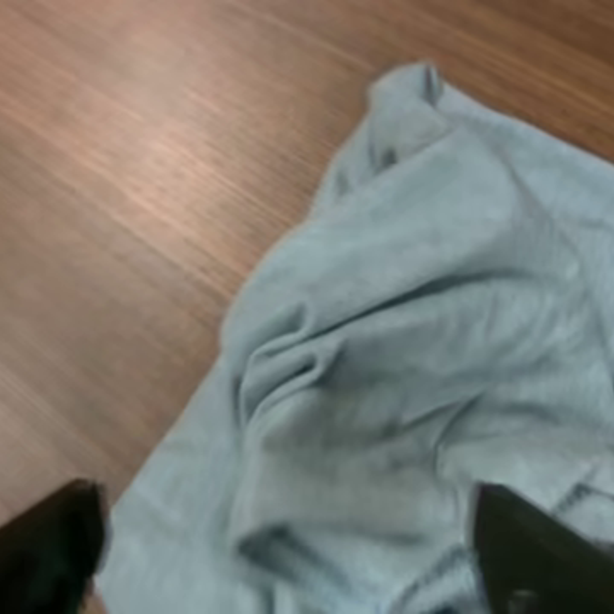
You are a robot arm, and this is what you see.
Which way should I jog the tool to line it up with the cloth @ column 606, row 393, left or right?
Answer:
right
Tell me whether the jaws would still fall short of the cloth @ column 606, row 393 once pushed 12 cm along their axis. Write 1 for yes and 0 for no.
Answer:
0
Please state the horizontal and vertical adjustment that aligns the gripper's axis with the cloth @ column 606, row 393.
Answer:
right by 9.8 cm; down by 2.4 cm
